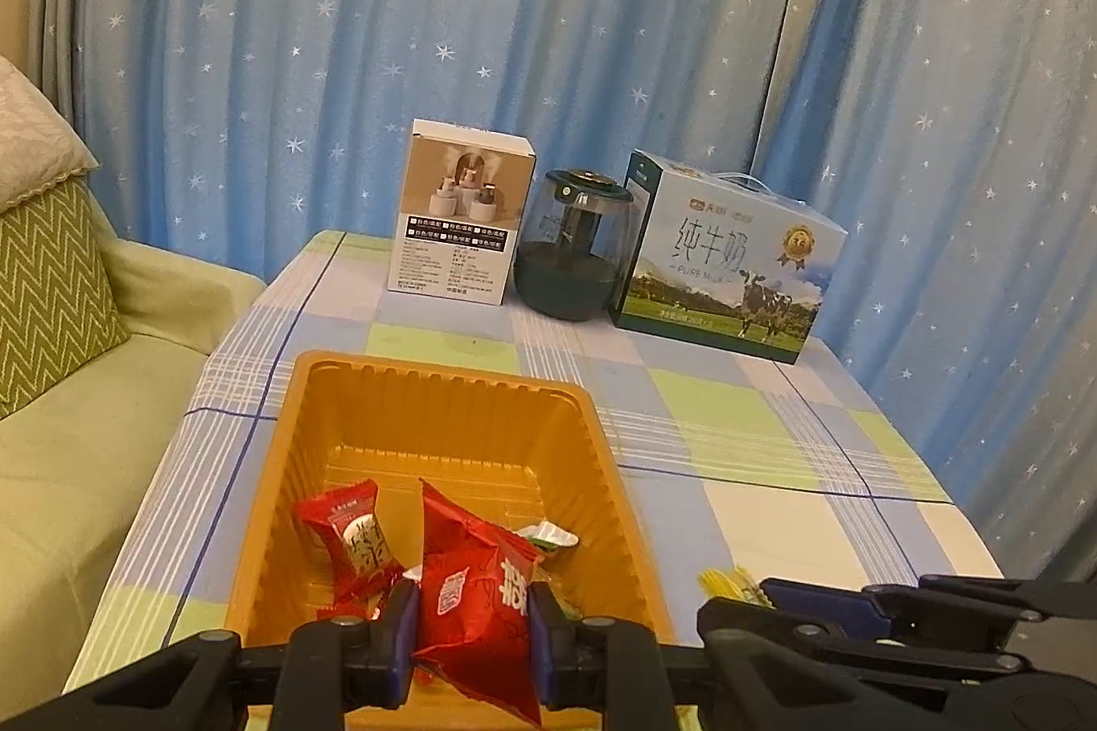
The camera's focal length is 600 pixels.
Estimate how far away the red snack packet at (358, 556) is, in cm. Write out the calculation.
Physical span ≈ 6.4 cm
Opposite edges: (332, 489), (373, 594)
Apparent span = √((373 - 332)² + (594 - 489)²) = 113 px
Distance from the camera = focal length · physical span / apparent span = 600 · 6.4 / 113 = 34.0 cm
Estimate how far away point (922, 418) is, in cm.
89.8
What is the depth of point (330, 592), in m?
0.339
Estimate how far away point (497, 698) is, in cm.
13.1
